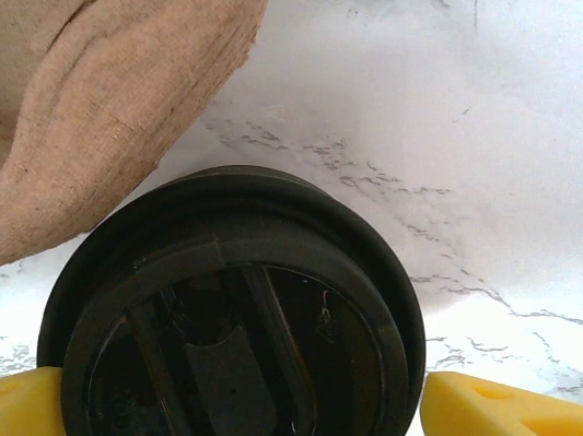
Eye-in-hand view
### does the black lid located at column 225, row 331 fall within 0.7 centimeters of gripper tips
no

